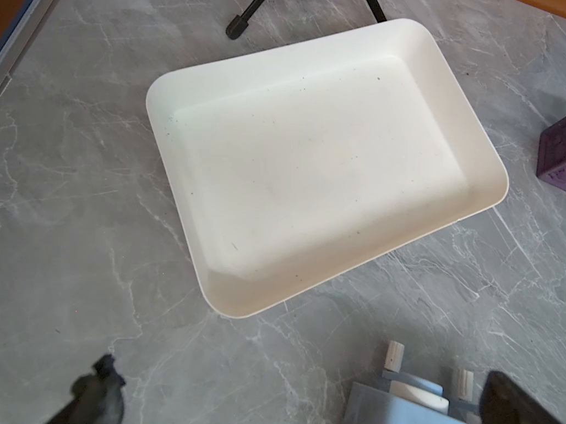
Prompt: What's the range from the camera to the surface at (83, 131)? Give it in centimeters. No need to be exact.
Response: 31 cm

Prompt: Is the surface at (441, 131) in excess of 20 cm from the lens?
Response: yes

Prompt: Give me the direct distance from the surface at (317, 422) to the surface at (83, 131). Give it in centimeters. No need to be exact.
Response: 28 cm

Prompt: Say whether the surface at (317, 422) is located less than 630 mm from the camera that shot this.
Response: yes

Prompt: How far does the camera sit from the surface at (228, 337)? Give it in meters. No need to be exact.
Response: 0.29 m

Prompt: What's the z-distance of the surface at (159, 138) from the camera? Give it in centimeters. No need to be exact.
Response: 29 cm

